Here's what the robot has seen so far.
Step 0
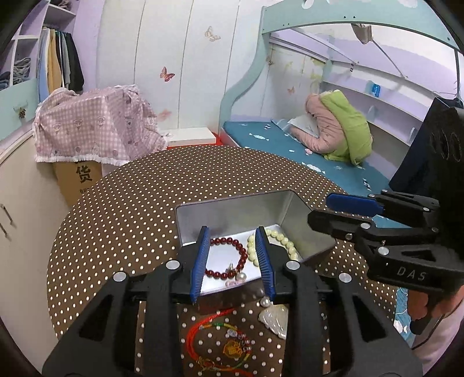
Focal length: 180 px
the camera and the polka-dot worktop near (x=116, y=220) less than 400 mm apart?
yes

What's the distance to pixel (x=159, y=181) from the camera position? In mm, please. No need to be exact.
306

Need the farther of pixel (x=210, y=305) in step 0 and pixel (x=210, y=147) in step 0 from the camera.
pixel (x=210, y=147) in step 0

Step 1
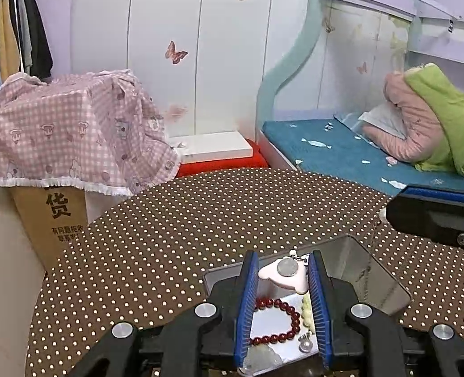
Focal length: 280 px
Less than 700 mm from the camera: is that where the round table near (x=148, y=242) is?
yes

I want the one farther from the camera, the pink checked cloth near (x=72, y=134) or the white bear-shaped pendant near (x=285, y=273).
pink checked cloth

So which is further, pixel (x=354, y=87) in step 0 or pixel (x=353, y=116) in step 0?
pixel (x=354, y=87) in step 0

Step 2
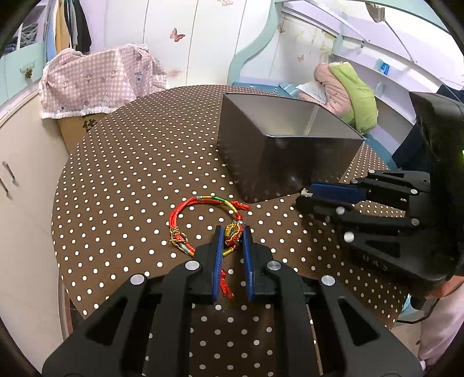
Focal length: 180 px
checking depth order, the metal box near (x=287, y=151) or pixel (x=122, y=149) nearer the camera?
metal box near (x=287, y=151)

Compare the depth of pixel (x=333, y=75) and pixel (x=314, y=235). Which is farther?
pixel (x=333, y=75)

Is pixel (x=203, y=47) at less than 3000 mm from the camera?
yes

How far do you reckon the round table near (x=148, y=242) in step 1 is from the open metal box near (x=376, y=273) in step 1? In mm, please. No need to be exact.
266

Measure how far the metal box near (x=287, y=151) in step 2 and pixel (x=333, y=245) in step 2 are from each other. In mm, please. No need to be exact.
95

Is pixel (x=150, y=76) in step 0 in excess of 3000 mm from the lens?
no

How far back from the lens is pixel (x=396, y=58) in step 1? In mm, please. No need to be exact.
1566

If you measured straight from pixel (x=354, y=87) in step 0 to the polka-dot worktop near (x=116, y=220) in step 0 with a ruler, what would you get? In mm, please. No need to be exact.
1972

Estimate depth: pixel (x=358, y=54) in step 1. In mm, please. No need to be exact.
1526

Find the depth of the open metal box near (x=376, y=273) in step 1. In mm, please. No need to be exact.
206

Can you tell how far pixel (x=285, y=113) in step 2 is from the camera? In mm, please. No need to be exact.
208

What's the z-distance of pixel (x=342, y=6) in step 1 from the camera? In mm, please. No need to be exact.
1342

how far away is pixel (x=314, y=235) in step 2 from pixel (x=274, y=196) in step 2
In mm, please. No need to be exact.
53

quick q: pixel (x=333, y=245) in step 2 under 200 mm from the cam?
yes

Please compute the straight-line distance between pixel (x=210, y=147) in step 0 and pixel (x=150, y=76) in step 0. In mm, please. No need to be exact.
1195

